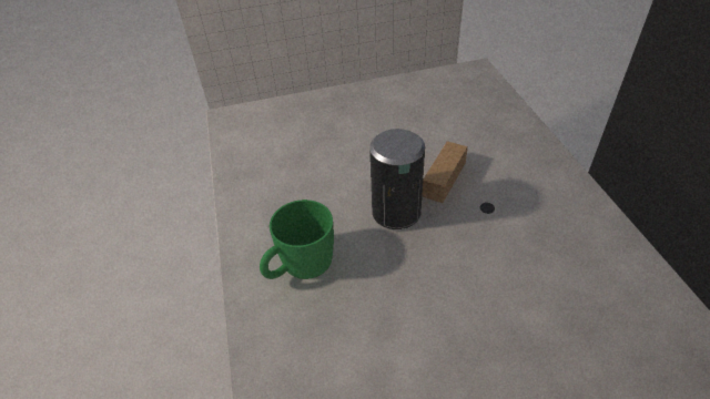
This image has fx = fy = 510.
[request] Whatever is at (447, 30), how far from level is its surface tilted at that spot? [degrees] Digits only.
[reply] 90
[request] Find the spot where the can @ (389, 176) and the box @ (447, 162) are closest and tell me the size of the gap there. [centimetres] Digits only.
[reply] 1.5
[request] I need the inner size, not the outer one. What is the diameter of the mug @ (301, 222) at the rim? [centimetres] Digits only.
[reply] 7.0
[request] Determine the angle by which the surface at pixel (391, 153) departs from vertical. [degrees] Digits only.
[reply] 89
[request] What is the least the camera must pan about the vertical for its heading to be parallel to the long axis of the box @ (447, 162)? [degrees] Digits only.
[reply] 31
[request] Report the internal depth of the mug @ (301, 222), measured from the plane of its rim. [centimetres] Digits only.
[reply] 6.6
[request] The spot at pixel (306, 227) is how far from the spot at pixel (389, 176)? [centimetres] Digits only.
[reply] 13.0
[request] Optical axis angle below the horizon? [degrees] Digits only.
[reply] 45
